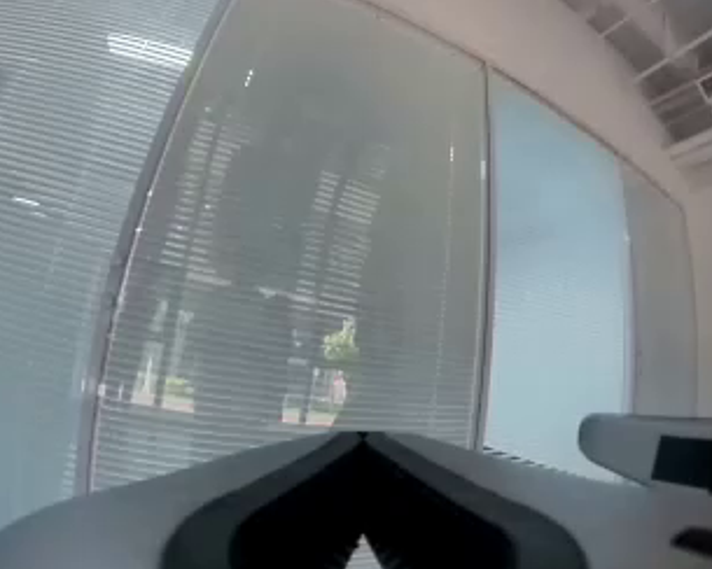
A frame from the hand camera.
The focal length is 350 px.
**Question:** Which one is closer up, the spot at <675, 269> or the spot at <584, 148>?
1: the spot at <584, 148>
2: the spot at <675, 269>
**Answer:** 1

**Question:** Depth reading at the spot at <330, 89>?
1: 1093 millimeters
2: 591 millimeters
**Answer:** 1

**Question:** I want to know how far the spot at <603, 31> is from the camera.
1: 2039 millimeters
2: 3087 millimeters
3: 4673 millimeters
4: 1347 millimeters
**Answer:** 1

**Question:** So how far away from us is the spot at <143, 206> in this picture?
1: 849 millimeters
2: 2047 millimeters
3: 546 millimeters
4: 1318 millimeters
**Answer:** 1

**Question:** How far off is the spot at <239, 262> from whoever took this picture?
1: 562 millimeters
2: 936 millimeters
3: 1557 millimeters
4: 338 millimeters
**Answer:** 2

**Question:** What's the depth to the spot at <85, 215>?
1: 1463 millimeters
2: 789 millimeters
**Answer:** 2

